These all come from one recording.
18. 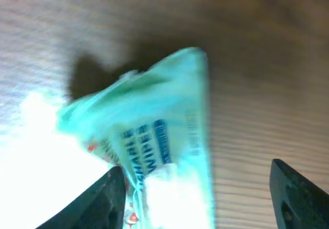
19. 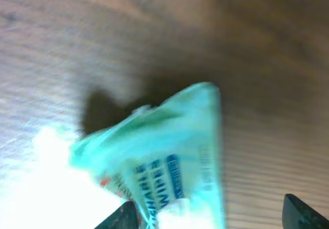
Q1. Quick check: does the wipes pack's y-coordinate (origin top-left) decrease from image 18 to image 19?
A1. no

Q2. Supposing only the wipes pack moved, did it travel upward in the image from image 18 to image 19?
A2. no

